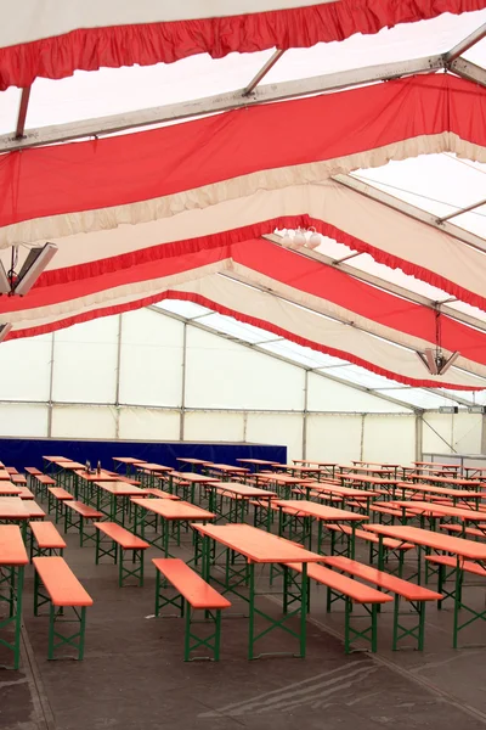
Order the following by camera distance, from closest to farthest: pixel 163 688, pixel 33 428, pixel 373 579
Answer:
pixel 163 688 → pixel 373 579 → pixel 33 428

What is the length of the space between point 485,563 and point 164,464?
39.2 feet

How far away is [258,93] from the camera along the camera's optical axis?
243 inches

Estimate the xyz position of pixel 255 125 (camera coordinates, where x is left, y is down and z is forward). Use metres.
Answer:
(-0.10, -1.88, 6.19)

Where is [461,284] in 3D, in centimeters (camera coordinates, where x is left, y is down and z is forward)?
(-255, -94, 918)

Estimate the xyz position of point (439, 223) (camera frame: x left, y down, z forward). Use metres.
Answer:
(-2.31, -1.66, 9.23)

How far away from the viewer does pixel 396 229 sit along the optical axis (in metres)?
9.11

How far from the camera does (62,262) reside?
8031mm

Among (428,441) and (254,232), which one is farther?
(428,441)

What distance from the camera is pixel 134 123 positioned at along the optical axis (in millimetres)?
5934

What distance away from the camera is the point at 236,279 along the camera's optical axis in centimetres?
1530

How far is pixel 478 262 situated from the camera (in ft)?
30.5

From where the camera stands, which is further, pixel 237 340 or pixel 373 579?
pixel 237 340

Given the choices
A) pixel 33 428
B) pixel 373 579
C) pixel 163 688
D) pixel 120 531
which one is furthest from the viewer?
pixel 33 428

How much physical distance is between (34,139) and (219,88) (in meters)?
1.43

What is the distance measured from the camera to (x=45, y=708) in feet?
13.8

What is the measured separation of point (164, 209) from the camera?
5988mm

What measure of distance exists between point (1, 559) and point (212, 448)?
1521 cm

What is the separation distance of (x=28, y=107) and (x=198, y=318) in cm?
1578

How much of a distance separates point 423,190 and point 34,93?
484 cm

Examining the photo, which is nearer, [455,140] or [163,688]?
[163,688]

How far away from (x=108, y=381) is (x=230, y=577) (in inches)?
526

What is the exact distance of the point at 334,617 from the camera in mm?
6750
